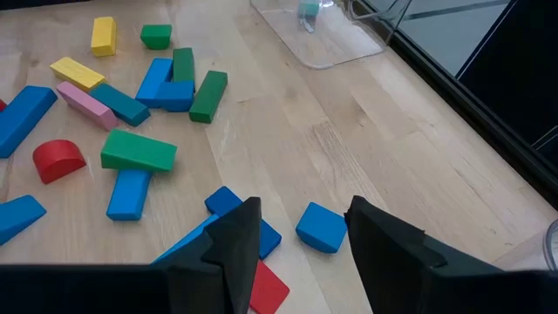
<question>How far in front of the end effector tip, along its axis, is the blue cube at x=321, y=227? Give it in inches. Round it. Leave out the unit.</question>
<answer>4</answer>
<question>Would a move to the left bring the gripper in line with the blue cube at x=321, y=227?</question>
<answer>no</answer>
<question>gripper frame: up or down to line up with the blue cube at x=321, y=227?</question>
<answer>down</answer>
